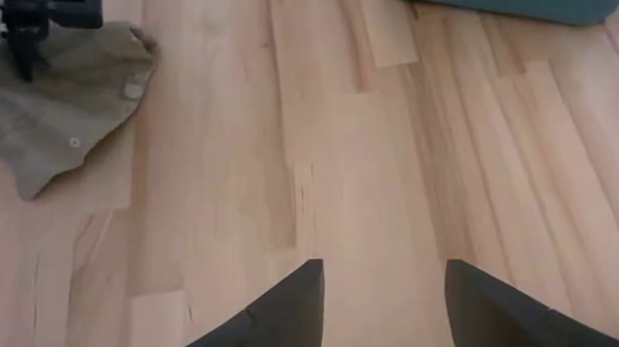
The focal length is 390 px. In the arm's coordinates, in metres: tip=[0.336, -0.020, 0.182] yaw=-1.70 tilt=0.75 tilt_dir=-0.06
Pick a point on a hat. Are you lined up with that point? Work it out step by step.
Hat: at (58, 105)
Where the gripper would land if lowered vertically: (382, 334)
Error right in the picture ~ -0.271 m
Error up in the picture ~ 0.181 m
Picture right, in the arm's axes = (cos(yaw), sin(yaw)) = (cos(-1.70), sin(-1.70)) = (-0.129, -0.992)
Picture up, in the arm's axes = (-sin(yaw), cos(yaw)) = (0.992, -0.129)
Move = error right * picture right + error up * picture up = -0.271 * (-0.129, -0.992) + 0.181 * (0.992, -0.129) = (0.215, 0.245) m
Target = tip + move = (0.336, -0.020) + (0.215, 0.245) = (0.551, 0.225) m
Length of the move = sqrt(0.215**2 + 0.245**2) = 0.326 m
Lined up (within 0.02 m)? 0.326 >= 0.02, so no
